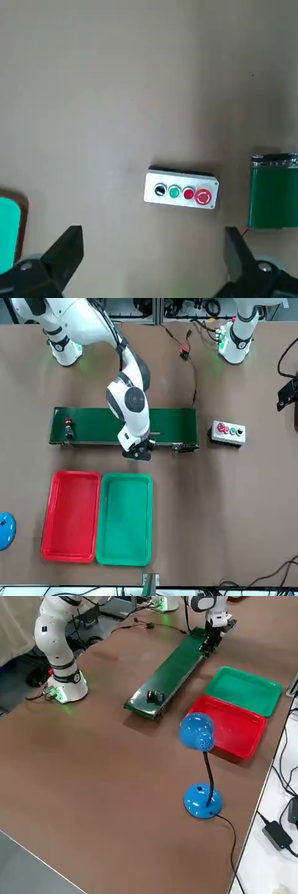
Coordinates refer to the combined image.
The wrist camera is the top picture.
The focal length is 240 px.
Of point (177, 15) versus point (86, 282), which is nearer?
point (177, 15)

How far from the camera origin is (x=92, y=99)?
0.602 metres

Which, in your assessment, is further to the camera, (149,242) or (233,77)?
(149,242)

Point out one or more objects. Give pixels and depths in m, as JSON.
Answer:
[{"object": "box", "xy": [181, 189], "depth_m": 0.554}]

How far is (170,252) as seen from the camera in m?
0.659

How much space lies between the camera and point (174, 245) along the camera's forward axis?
0.655 metres

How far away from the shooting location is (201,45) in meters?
0.563

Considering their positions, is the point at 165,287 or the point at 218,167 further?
the point at 165,287

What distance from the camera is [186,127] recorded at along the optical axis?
598mm

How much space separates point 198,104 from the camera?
58.7 centimetres

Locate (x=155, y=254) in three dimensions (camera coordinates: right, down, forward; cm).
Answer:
(1.8, 29.4, 66.3)

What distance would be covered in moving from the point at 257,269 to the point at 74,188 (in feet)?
1.981

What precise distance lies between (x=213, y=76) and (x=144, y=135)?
0.223 m

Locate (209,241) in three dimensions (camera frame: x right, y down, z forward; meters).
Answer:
(0.165, 0.256, 0.647)

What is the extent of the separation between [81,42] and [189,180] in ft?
1.344

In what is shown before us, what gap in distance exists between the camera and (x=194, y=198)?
0.549 meters

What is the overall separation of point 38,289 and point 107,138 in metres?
0.544

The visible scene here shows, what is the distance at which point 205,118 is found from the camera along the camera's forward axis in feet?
1.939
